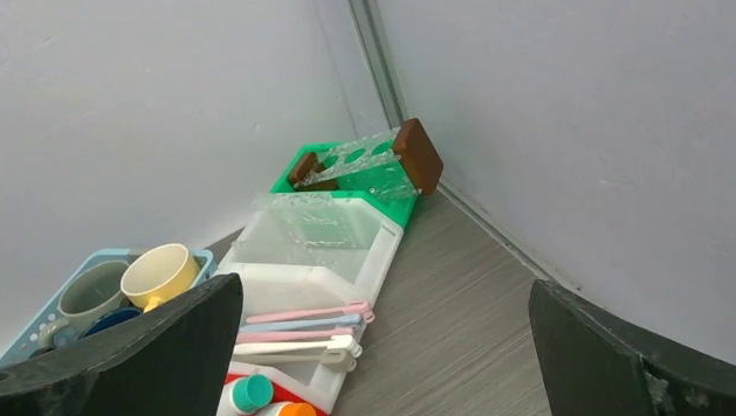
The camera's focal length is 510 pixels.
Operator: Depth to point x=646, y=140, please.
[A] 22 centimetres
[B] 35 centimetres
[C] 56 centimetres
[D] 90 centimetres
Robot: [B] 35 centimetres
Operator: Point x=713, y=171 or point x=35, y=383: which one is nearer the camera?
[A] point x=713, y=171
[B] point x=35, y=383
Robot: [B] point x=35, y=383
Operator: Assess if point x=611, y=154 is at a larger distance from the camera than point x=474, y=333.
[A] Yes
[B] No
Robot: [B] No
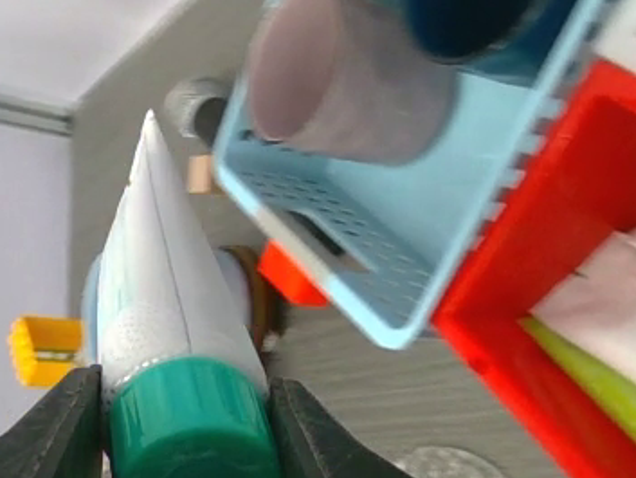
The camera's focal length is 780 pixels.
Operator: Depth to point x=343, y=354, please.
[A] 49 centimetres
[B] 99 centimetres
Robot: [A] 49 centimetres
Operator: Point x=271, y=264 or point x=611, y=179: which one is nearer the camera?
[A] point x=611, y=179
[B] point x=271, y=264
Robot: [A] point x=611, y=179
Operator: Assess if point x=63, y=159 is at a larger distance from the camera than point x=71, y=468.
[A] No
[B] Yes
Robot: [B] Yes
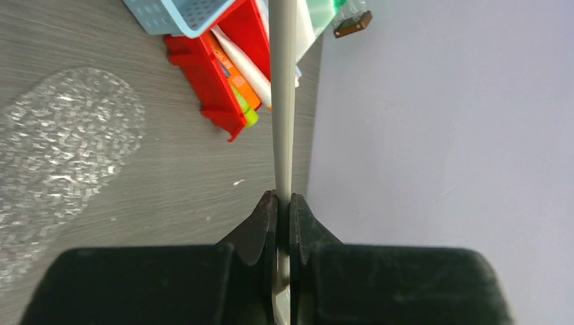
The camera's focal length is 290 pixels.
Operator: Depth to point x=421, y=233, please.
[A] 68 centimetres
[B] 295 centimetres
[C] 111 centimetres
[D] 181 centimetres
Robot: [A] 68 centimetres
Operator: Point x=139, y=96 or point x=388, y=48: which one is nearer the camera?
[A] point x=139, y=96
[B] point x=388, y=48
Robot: [A] point x=139, y=96
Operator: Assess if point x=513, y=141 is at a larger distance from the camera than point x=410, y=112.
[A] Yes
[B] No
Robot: [B] No
